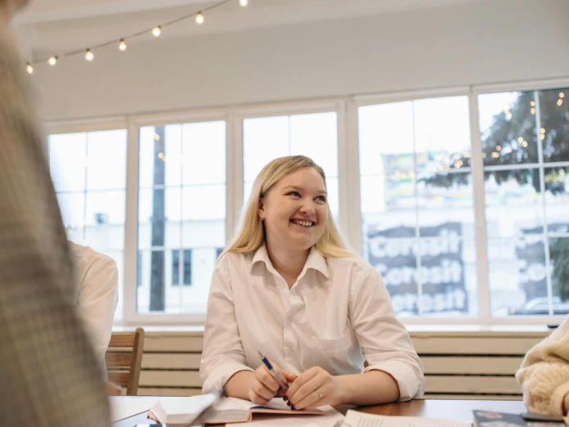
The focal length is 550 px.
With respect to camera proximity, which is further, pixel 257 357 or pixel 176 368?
pixel 176 368

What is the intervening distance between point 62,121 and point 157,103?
2.83 ft

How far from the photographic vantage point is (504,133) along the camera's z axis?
12.4 ft

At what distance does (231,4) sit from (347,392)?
340 cm

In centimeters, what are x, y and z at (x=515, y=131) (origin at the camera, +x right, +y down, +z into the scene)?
(160, -57, 376)

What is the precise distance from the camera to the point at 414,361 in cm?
157

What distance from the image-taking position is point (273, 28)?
13.7ft

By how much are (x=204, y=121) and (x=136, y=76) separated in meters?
0.68

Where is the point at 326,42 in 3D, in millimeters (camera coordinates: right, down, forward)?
(315, -1281, 4081)

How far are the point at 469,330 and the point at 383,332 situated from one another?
180 cm

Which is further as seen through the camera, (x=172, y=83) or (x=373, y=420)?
(x=172, y=83)

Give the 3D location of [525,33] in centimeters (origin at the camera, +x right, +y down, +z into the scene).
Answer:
(166, -124, 373)

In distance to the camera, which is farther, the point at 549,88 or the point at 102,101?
the point at 102,101

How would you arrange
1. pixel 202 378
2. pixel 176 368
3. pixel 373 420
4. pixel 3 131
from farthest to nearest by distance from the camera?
1. pixel 176 368
2. pixel 202 378
3. pixel 373 420
4. pixel 3 131

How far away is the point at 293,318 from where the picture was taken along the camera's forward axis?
1730mm

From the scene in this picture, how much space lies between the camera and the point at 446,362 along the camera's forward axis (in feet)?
10.4

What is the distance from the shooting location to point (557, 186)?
3.64m

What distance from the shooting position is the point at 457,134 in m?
3.86

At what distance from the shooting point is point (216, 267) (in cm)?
189

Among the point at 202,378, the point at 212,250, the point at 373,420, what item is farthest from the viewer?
the point at 212,250

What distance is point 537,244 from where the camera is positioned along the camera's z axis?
365cm

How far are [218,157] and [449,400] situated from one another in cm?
321

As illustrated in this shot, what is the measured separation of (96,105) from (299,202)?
322cm
